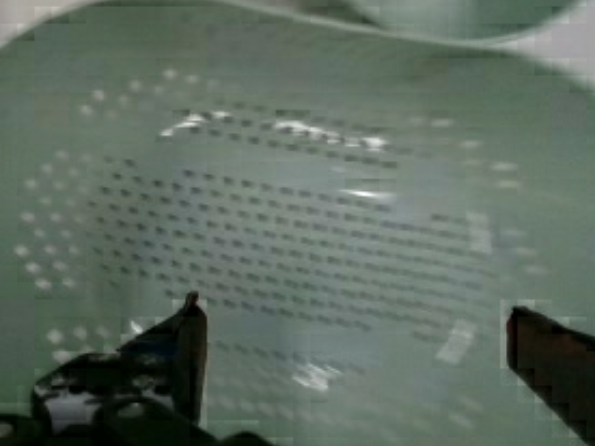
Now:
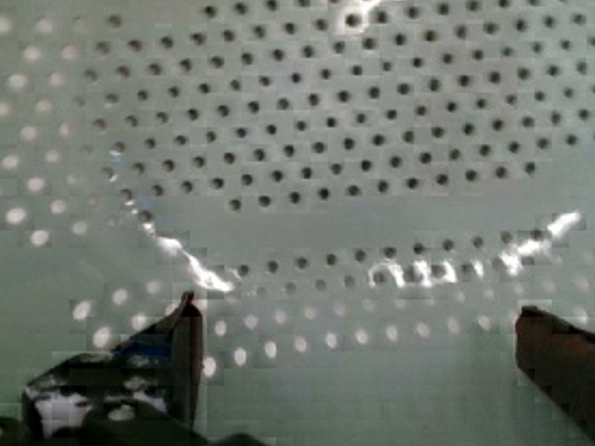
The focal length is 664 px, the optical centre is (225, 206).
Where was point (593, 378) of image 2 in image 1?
on the gripper
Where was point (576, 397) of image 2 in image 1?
on the gripper
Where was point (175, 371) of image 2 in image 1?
on the gripper
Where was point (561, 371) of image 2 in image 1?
on the gripper
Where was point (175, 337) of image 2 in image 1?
on the gripper
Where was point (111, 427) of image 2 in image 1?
on the gripper
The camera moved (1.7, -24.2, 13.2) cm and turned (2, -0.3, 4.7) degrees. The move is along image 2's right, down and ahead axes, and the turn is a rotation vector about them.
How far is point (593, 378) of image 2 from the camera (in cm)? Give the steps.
In image 1: it moves with the camera, so can't triangulate
Depth by eye ≈ 13.8 cm
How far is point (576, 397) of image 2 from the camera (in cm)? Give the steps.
In image 1: it moves with the camera, so can't triangulate
Depth by eye ≈ 14.5 cm
